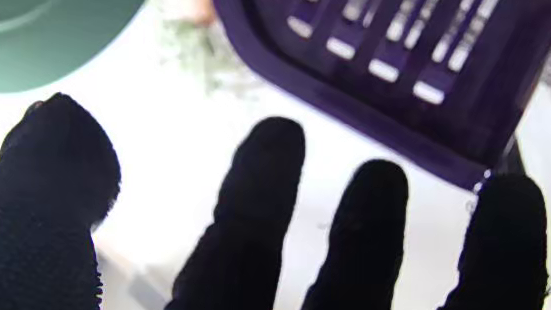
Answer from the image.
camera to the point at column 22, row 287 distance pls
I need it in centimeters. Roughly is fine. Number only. 7
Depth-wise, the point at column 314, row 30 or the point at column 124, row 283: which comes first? point at column 314, row 30
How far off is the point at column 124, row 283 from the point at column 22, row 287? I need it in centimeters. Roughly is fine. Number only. 92
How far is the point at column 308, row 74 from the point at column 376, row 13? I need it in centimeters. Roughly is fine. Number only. 4
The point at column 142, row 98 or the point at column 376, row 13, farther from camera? point at column 142, row 98
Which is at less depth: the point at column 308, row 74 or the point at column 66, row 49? point at column 308, row 74
